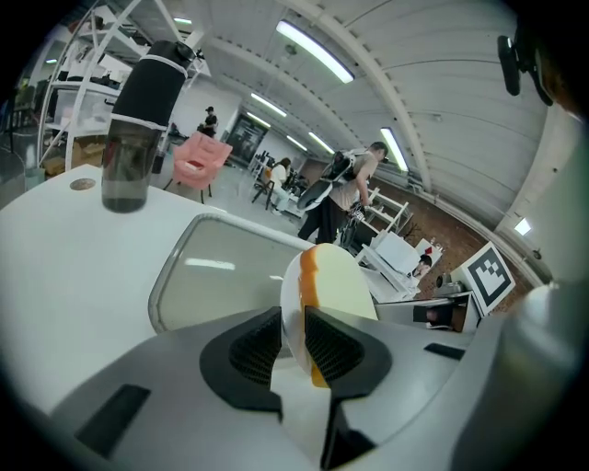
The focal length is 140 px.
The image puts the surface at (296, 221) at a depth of 3.73 meters.
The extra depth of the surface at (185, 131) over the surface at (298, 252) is 3.25 meters.
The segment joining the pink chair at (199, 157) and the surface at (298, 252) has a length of 2.16 meters.
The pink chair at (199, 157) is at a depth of 1.60 meters.
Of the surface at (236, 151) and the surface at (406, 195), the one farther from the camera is the surface at (236, 151).
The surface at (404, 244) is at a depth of 1.07 meters.
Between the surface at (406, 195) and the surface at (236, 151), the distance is 6.19 meters.
